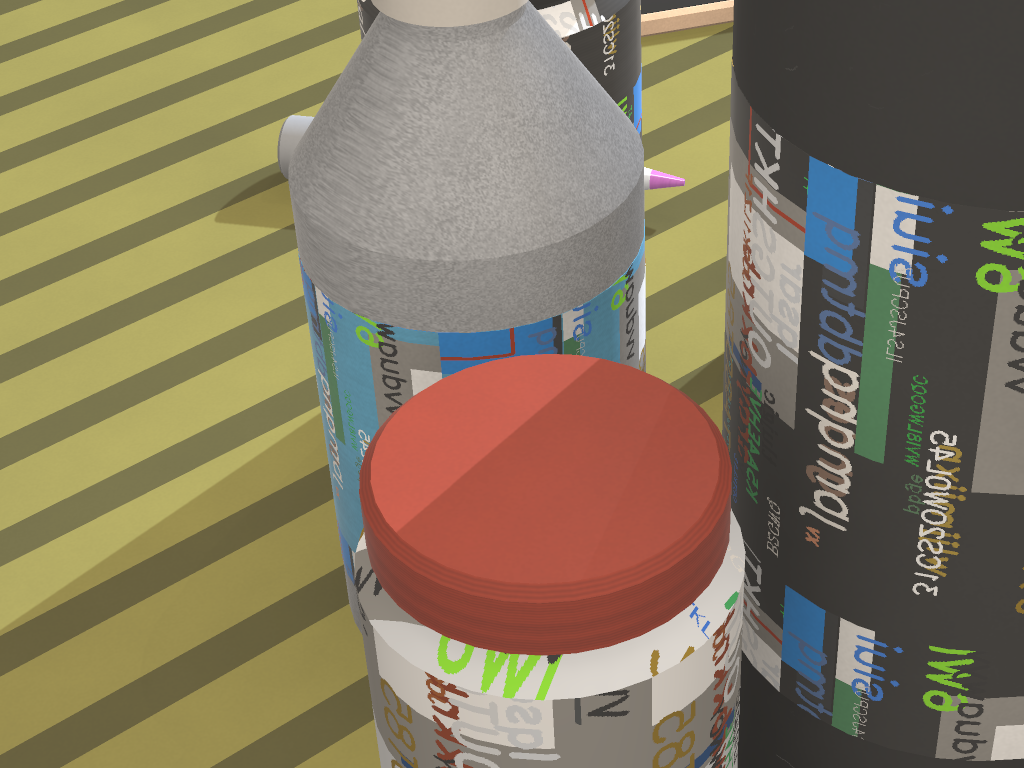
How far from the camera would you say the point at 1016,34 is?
9.75 inches

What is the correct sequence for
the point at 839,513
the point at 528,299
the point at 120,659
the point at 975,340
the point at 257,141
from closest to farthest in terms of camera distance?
the point at 975,340, the point at 839,513, the point at 528,299, the point at 120,659, the point at 257,141

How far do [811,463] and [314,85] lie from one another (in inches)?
13.43

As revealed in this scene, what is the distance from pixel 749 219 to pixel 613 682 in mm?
76

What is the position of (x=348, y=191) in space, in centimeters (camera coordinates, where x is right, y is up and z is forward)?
(-2.9, 3.5, 34.3)

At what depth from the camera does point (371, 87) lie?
340mm

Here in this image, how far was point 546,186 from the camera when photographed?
339mm

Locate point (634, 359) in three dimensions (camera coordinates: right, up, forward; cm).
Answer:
(2.4, 0.5, 37.6)

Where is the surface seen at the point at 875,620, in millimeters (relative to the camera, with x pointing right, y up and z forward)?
(61, -40, 321)

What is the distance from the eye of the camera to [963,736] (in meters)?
0.331

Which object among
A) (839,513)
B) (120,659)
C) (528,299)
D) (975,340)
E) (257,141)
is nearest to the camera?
(975,340)

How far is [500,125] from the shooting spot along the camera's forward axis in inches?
13.20

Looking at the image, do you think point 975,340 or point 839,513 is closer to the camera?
point 975,340

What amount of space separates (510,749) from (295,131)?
300 mm

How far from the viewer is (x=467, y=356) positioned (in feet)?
1.148

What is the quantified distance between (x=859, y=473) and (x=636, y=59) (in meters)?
0.147

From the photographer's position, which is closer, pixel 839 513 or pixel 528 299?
pixel 839 513

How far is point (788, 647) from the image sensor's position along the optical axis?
13.40 inches

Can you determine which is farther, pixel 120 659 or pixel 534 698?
pixel 120 659

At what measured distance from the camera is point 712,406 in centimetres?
47.7

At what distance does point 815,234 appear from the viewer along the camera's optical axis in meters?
0.284

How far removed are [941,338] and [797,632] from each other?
7.6 cm

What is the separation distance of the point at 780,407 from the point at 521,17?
86 mm
